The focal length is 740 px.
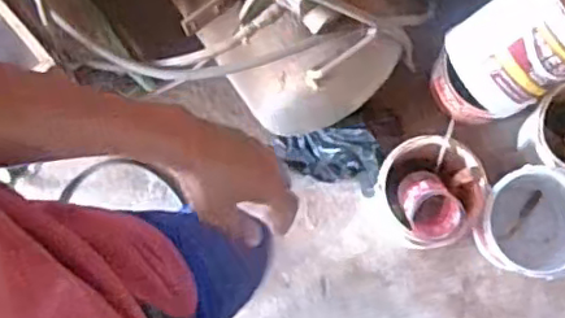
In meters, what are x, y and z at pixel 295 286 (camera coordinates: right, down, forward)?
(0.025, 0.235, 1.393)

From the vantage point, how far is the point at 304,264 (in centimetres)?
139.6

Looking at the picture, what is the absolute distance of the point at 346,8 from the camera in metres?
1.091

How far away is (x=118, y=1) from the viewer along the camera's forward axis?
1629 mm

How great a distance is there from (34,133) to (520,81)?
0.794m

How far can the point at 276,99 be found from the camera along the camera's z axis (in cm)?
119.9

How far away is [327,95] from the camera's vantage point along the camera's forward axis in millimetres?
1255

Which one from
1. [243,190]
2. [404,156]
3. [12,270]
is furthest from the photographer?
[404,156]

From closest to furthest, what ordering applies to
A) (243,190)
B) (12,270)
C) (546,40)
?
(12,270) < (243,190) < (546,40)

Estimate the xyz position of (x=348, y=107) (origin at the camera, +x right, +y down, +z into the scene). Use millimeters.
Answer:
(115, -90, 1278)

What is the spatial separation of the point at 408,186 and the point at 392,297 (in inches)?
10.50

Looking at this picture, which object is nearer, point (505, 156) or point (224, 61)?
point (224, 61)

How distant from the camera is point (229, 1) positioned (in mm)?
1164

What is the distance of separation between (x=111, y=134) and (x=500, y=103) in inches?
30.17

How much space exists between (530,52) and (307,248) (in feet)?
1.824

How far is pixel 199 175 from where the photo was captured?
24.55 inches

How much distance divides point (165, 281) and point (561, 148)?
890 millimetres

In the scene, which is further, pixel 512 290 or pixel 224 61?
pixel 512 290

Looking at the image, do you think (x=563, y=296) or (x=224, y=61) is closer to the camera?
(x=224, y=61)

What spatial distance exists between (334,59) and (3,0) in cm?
50.2

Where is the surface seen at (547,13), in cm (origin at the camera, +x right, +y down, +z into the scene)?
(39.2, -21.5, 106.3)

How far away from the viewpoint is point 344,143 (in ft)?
4.466

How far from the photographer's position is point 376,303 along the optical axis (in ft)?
4.567
